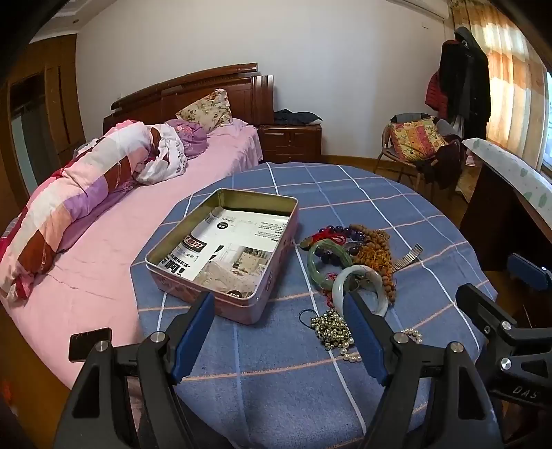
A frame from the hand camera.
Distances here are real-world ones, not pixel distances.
Point 206,90 lies at a distance from point 276,357 of about 203 centimetres.
Point 253,313 has a depth from the camera of 20 centimetres.
Looking through the camera, point 232,72 is about 143 centimetres away.
